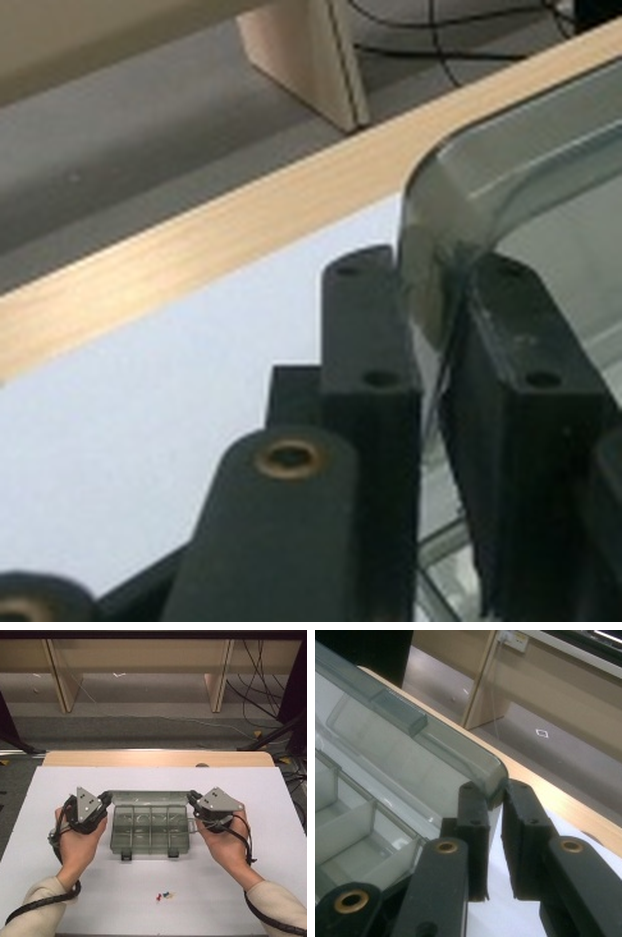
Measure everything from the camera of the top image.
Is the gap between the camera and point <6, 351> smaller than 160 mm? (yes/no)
no
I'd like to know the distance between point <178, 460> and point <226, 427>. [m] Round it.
0.02 m
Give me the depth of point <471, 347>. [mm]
89 mm
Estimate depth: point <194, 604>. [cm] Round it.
6 cm
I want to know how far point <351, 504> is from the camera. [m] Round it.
0.07 m
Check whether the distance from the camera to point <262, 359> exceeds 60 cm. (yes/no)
no
